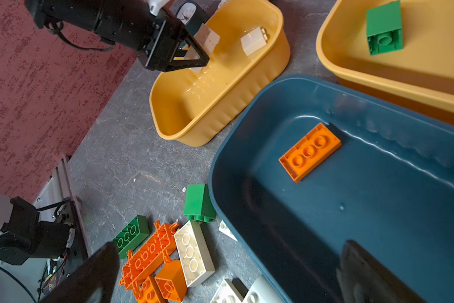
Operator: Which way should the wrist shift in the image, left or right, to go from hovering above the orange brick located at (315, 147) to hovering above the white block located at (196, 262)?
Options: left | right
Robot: left
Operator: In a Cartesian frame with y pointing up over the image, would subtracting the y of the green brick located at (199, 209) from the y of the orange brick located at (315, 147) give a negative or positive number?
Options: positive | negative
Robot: positive
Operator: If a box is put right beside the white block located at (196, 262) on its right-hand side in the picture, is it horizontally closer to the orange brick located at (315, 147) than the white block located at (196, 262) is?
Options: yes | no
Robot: yes
